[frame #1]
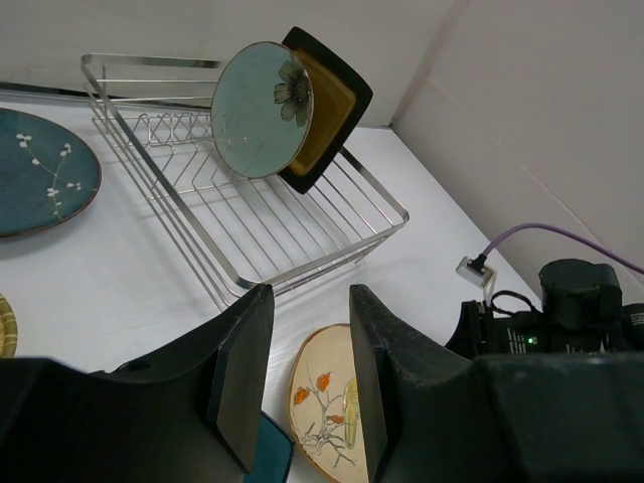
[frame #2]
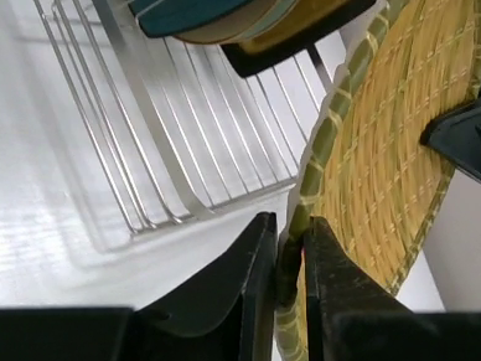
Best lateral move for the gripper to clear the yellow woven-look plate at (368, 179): left.
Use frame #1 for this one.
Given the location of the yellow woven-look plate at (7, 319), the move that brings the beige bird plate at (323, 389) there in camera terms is 28.1 cm to the left, 9.9 cm up and 10.4 cm back.
